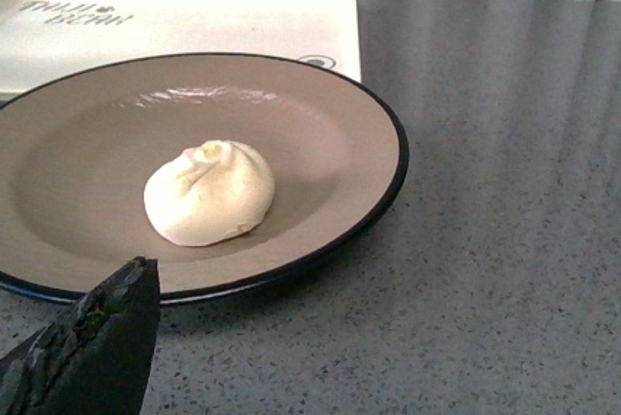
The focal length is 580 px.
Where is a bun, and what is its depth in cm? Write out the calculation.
Pixel: (210, 191)
Opposite edges: (147, 214), (272, 172)
Apparent size = sqrt((272 - 147)**2 + (214 - 172)**2) = 132 px
Physical size ~ 5.9 cm
Depth = focal length * physical size / apparent size = 580 * 5.9 / 132 = 25.9 cm
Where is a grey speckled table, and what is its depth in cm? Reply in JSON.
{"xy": [567, 168], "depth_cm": 37.0}
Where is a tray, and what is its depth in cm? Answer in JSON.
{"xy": [160, 24], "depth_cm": 58.8}
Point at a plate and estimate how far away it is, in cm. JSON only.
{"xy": [44, 182], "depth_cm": 29.1}
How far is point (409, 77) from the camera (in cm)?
49.0
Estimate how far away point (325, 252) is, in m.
0.23
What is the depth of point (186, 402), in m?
0.22
